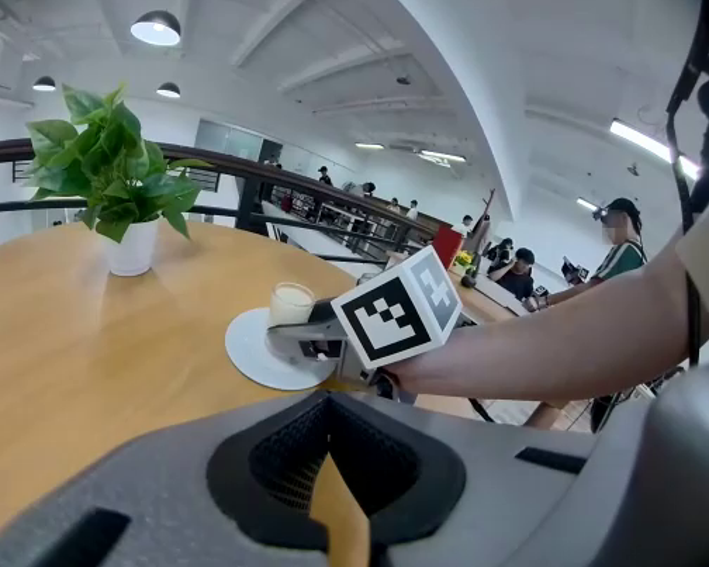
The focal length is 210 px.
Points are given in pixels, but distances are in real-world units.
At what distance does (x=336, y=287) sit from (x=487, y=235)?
2.35 metres

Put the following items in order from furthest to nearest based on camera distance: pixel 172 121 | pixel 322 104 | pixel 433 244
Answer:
pixel 322 104 → pixel 172 121 → pixel 433 244

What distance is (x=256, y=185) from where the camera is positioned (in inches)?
32.02

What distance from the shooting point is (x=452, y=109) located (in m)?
3.29

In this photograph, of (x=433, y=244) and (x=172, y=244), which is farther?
(x=433, y=244)

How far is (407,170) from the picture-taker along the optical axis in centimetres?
600.8

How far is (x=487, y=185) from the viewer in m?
4.98

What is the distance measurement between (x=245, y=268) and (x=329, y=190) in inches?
31.93

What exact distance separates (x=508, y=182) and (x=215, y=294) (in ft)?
14.17

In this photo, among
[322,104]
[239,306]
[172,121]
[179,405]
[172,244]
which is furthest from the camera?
[322,104]

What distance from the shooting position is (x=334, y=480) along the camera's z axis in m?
0.15

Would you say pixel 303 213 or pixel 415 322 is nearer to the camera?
pixel 415 322

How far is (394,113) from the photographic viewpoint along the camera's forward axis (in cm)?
429.7

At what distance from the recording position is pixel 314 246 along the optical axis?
4.39 meters

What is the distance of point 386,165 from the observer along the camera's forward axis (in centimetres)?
630.9

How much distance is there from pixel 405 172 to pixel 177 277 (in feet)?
22.66

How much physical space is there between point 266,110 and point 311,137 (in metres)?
1.61

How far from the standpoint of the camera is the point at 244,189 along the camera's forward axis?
78.8 cm

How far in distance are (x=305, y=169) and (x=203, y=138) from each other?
3134 millimetres

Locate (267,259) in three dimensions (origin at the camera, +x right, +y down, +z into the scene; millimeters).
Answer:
(-227, -64, 528)

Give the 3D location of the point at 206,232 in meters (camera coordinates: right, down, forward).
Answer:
(-0.438, -0.155, 0.533)

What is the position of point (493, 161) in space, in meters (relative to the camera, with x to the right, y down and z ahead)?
(1.800, -1.545, 2.306)

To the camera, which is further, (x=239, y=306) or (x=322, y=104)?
(x=322, y=104)
